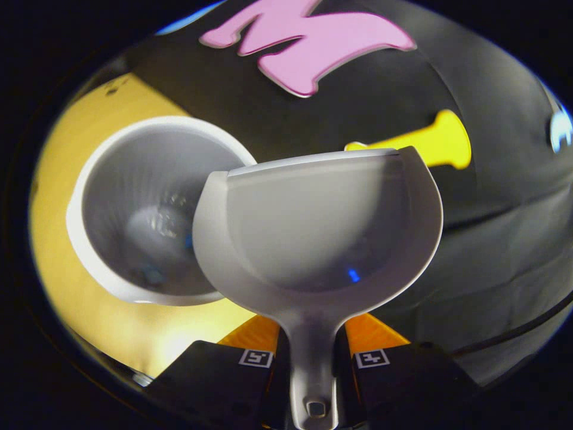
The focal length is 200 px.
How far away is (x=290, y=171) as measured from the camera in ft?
0.54

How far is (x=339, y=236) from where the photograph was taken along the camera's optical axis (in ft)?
0.47

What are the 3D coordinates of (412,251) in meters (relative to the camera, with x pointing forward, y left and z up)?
(0.115, -0.091, -0.030)

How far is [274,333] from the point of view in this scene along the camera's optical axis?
9.0cm

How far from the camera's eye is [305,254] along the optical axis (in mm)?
148

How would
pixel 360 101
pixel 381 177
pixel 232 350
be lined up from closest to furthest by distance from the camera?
pixel 232 350, pixel 381 177, pixel 360 101

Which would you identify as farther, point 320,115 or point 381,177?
point 320,115

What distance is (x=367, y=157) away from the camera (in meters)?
0.15

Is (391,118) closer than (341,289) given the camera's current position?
No

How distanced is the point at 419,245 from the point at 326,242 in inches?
2.86

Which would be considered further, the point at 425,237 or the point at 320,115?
the point at 320,115

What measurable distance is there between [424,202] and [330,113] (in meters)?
0.28

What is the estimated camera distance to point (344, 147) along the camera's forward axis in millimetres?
363

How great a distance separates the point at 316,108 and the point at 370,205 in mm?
280

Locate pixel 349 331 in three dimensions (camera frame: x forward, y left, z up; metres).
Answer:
(0.085, -0.033, -0.075)

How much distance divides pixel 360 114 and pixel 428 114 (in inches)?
5.28

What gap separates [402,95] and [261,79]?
265 millimetres

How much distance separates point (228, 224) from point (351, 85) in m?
0.32

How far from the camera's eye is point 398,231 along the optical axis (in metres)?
0.13

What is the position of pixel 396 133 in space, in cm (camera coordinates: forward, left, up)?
(29.2, -20.4, 18.2)

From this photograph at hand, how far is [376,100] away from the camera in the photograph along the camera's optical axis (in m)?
0.26

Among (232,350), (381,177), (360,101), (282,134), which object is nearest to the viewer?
(232,350)

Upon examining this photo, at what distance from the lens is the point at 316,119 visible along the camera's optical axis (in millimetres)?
331
